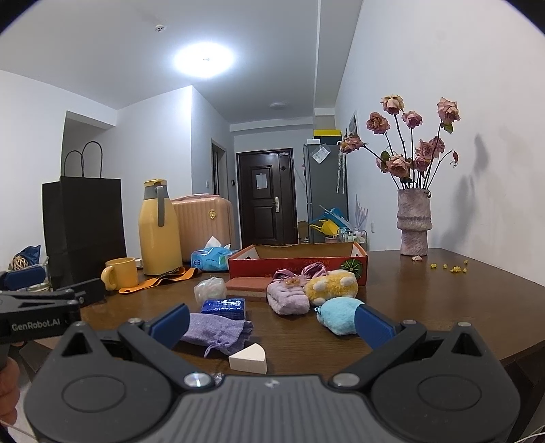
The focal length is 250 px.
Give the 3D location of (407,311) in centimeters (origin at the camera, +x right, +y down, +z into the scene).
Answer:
(23.3, 11.4, 38.4)

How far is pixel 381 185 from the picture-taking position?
178.4 cm

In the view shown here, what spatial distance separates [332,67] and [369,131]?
3.857 ft

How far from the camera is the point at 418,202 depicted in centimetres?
75.2

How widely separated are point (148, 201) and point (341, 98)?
10.038 feet

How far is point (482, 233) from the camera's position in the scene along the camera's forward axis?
0.619 metres

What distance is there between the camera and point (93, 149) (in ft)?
10.028

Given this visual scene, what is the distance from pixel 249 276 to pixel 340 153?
303.3 centimetres

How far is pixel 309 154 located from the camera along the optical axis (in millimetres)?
3231

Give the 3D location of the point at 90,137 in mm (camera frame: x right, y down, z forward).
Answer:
(-2964, -1759, 3033)

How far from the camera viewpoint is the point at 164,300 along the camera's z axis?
52.4cm

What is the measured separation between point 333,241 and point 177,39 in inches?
110.57

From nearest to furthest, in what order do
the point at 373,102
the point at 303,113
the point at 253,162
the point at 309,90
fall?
the point at 373,102
the point at 309,90
the point at 303,113
the point at 253,162

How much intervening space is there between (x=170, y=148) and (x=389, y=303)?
10.686 feet

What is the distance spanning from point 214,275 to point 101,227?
0.373m

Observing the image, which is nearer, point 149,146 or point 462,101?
point 462,101

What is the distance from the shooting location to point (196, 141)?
3061 mm

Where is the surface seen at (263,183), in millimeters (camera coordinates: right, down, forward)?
(-211, -1267, 5042)

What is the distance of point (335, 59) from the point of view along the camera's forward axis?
212.5 centimetres

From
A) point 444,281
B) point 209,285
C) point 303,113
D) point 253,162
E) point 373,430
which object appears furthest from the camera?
point 253,162

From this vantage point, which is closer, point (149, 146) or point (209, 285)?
point (209, 285)

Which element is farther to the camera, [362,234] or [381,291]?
[362,234]

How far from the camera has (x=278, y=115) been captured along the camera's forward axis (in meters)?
4.319
